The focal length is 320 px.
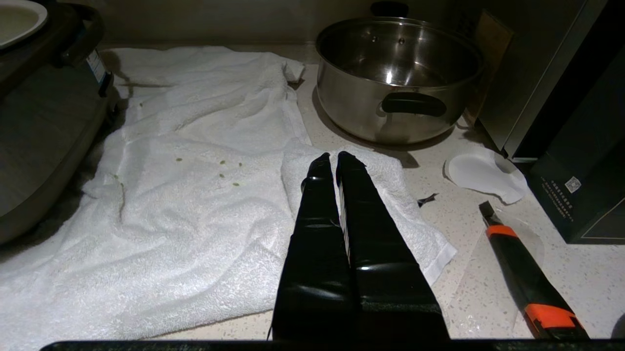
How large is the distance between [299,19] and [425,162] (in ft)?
1.281

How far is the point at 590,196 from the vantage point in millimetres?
350

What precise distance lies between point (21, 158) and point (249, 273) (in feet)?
0.803

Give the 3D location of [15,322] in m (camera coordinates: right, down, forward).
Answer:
(-0.262, 0.125, 0.279)

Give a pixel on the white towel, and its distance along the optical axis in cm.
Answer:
(195,204), 37.9 cm

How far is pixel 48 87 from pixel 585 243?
2.042ft

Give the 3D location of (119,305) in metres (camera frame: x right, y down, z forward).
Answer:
(-0.180, 0.116, 0.291)

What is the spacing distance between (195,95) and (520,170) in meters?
0.507

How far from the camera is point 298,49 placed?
658mm

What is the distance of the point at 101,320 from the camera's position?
28.1cm

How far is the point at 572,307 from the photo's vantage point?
0.313 meters

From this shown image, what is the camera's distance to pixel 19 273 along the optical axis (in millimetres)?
313

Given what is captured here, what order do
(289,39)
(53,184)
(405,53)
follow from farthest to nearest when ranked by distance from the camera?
(289,39), (405,53), (53,184)

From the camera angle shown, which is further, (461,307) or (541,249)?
(541,249)

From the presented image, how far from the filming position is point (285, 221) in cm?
36.1

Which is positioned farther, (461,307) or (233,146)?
(233,146)

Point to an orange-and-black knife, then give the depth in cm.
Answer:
(527,282), 31.1 cm

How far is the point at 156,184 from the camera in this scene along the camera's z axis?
0.402 meters

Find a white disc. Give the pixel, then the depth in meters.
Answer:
[483, 172], 0.436 meters

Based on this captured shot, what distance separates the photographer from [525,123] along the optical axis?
0.392 m
